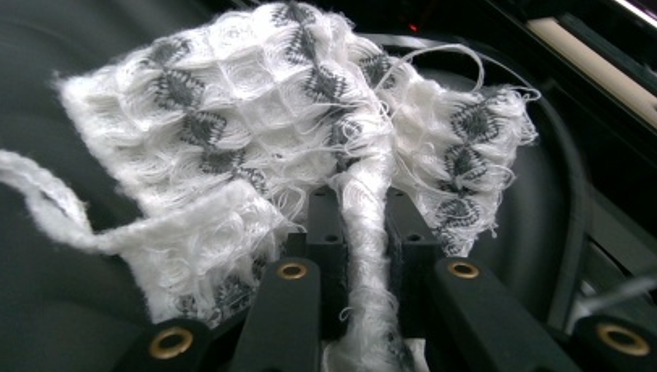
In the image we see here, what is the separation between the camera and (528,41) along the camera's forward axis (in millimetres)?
855

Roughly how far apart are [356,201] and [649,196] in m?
1.681

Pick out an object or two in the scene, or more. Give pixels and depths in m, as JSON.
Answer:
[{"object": "cloth", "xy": [292, 123], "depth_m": 0.117}]

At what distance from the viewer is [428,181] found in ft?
0.447

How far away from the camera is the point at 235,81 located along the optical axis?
112 millimetres

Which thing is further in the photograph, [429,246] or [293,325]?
[429,246]

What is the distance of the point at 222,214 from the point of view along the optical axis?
0.103 metres

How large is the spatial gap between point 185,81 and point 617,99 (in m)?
0.980

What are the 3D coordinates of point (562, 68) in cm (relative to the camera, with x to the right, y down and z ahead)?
(54.3, -27.3, 81.8)

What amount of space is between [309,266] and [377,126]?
56mm

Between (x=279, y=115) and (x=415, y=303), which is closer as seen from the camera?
(x=415, y=303)

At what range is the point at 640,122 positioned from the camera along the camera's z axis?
746mm

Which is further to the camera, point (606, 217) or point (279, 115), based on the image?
point (606, 217)

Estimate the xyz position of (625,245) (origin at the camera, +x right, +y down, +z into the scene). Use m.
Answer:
(1.114, 0.222, 1.315)

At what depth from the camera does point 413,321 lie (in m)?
0.080

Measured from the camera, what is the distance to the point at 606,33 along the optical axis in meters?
1.155

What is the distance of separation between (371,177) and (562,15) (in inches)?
52.30

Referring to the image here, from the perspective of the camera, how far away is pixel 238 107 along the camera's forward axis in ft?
0.366
